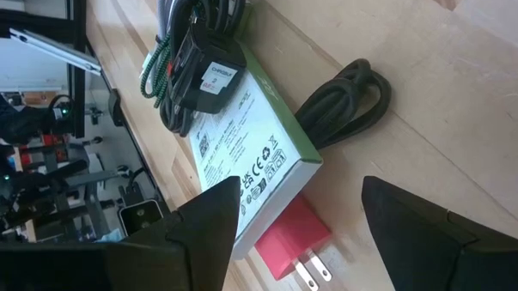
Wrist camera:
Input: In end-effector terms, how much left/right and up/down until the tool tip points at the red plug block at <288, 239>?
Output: left 0.2 inches; down 1.9 inches
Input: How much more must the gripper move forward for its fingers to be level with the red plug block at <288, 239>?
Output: 1.0 inches
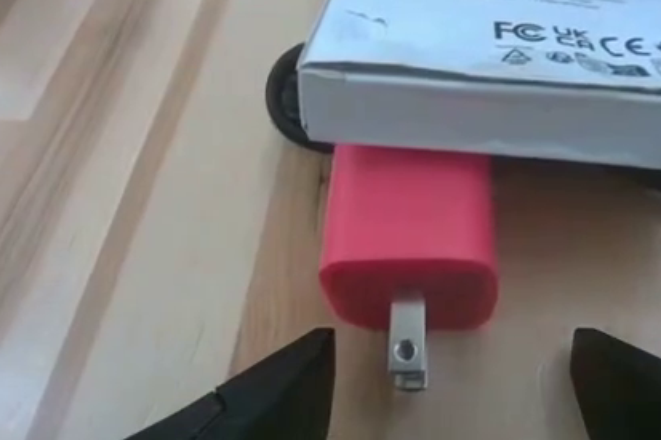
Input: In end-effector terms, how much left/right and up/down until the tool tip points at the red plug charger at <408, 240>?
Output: left 0.4 inches; up 1.1 inches
